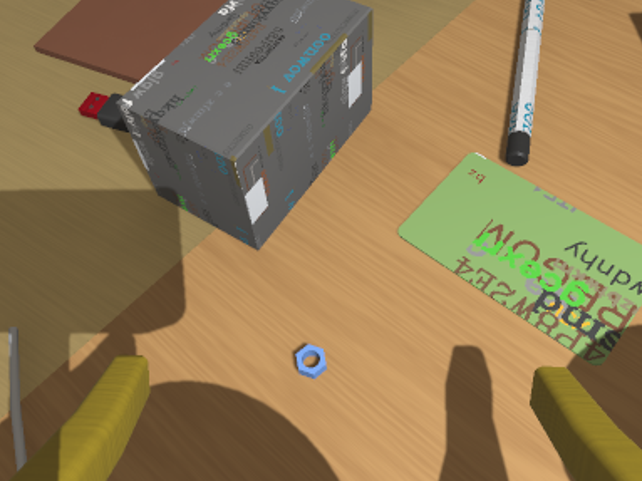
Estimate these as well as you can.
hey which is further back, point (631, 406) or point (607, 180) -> point (607, 180)
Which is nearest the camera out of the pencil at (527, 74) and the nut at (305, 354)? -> the nut
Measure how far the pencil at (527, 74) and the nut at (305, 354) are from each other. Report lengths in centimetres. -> 16.1 cm
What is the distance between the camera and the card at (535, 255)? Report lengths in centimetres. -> 24.0 cm
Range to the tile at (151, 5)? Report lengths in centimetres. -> 33.0 cm
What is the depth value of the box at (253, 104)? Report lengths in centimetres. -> 21.3 cm
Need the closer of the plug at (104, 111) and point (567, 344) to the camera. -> point (567, 344)
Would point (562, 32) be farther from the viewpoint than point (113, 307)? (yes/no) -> yes
